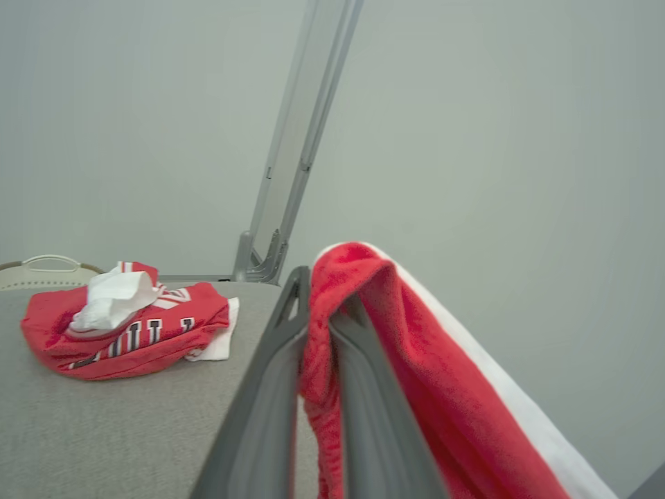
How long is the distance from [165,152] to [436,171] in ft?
2.095

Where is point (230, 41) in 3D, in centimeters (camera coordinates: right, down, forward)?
(-23.9, -48.7, 77.6)

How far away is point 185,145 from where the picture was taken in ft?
2.753

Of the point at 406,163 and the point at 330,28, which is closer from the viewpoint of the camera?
the point at 406,163

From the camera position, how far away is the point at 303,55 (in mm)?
899

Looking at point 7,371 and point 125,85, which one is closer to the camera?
point 7,371

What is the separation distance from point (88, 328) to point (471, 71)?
716mm

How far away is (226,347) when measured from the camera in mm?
385

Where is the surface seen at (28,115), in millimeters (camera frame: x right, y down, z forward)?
(-620, -275, 635)

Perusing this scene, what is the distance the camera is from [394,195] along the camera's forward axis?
0.787 m

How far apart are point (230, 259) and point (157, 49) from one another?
0.597 m

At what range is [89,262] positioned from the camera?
82.9 cm

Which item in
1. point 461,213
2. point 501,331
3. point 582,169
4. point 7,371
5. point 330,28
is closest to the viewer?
point 7,371

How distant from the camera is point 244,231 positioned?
3.472 feet

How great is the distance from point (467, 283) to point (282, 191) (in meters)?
0.640

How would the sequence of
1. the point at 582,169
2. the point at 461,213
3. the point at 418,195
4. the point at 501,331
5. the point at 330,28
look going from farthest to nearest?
the point at 330,28
the point at 418,195
the point at 461,213
the point at 501,331
the point at 582,169

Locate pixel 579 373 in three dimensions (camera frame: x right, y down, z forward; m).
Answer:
(0.354, 0.178, 0.513)

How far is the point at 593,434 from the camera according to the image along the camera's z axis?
0.494m

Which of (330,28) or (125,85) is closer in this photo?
(125,85)

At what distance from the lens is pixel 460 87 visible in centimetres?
66.3

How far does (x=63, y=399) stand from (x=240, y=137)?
30.26 inches

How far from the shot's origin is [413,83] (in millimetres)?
749

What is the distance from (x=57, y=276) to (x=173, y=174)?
0.359m
